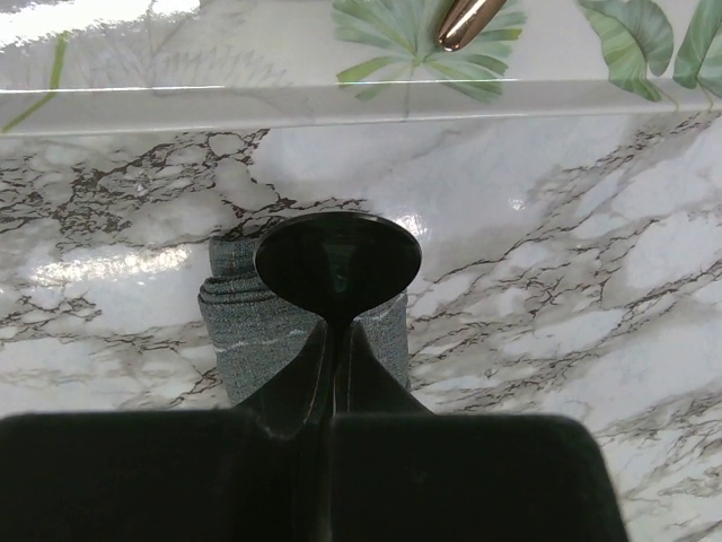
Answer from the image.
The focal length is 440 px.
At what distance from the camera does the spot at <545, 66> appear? 6.8 in
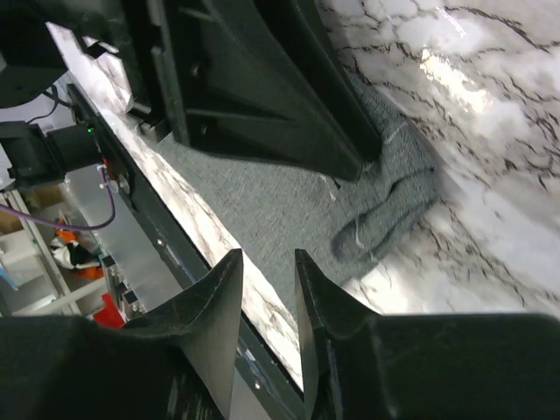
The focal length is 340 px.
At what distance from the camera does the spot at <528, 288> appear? 5.6 in
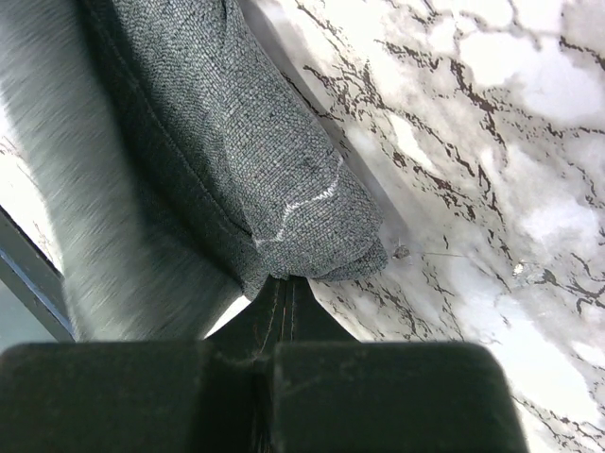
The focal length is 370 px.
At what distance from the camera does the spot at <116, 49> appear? 5.1 in
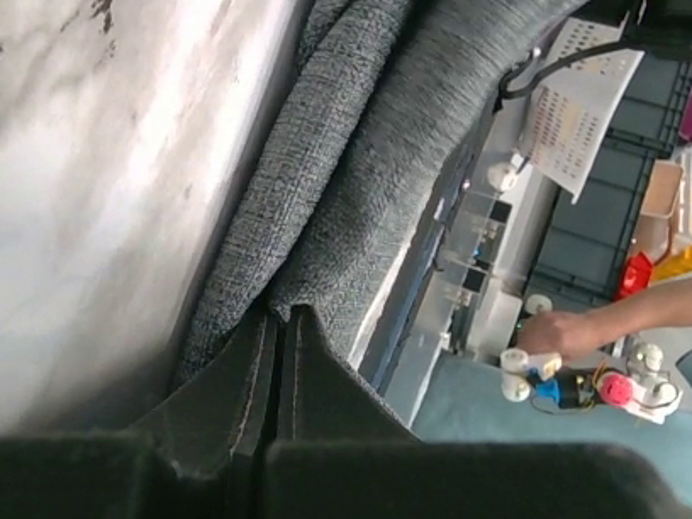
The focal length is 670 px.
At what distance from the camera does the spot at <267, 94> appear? 4.8 in
